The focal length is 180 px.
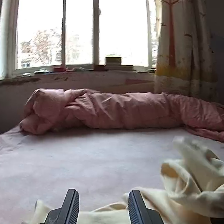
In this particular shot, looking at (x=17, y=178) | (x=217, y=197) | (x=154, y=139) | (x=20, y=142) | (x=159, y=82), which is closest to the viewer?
(x=217, y=197)

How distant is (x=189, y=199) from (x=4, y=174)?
0.512m

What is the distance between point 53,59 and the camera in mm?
1448

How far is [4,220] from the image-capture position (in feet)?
0.872

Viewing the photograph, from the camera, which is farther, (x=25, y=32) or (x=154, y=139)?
(x=25, y=32)

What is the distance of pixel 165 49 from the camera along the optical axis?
124.2 centimetres

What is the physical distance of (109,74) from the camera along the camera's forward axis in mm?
1337

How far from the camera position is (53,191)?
0.399 m

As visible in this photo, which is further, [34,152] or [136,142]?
[136,142]

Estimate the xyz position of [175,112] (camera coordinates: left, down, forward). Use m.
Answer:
(-0.402, -0.007, 1.102)

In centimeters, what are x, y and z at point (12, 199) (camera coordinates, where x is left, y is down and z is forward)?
(23.9, 19.7, 34.4)

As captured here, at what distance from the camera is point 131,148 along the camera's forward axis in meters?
0.729

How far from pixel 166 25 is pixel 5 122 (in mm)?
1443

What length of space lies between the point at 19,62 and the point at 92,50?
648mm

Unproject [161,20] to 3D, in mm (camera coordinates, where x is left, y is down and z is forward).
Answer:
(-375, -713, 1219)

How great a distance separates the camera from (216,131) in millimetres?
902

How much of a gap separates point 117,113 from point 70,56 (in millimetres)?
755

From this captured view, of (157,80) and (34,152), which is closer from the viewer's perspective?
(34,152)

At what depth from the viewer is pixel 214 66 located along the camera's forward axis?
4.207ft

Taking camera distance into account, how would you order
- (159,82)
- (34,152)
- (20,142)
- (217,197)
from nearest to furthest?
(217,197) → (34,152) → (20,142) → (159,82)

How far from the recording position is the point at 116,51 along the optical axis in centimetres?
150.0

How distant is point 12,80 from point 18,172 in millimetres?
1014

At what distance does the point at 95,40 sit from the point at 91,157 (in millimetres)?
1142
